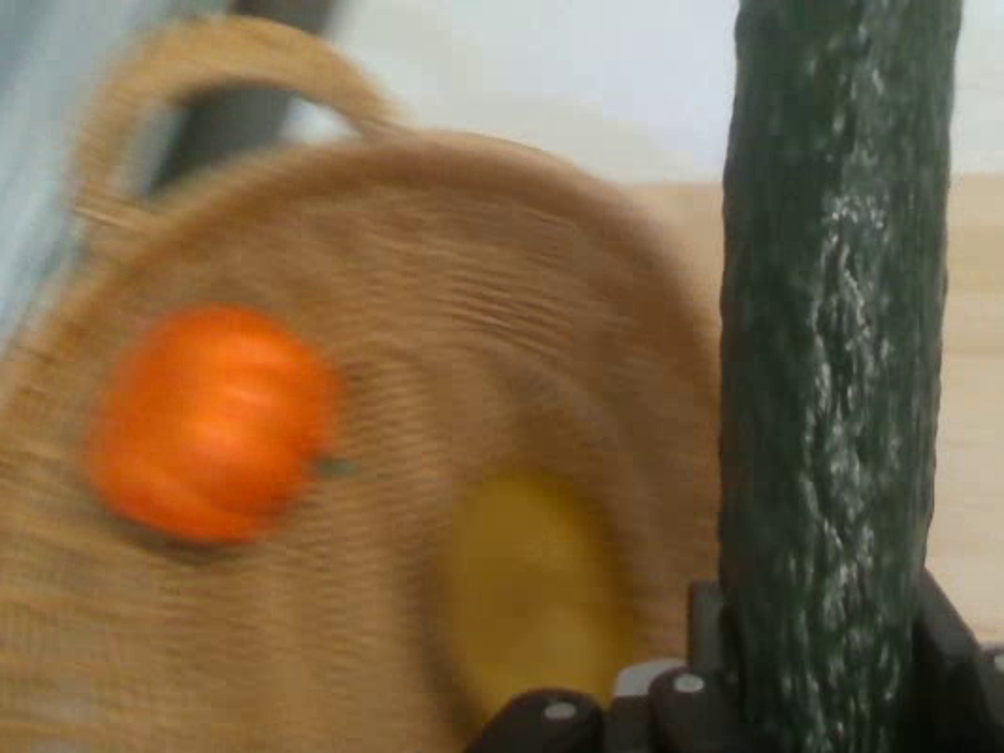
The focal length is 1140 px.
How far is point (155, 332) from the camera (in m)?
0.385
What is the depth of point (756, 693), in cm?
14.7
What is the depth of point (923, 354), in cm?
15.0
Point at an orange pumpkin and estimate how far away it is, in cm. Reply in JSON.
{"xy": [215, 418], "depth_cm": 34.8}
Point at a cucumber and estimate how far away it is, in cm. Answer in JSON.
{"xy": [839, 140], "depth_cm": 14.4}
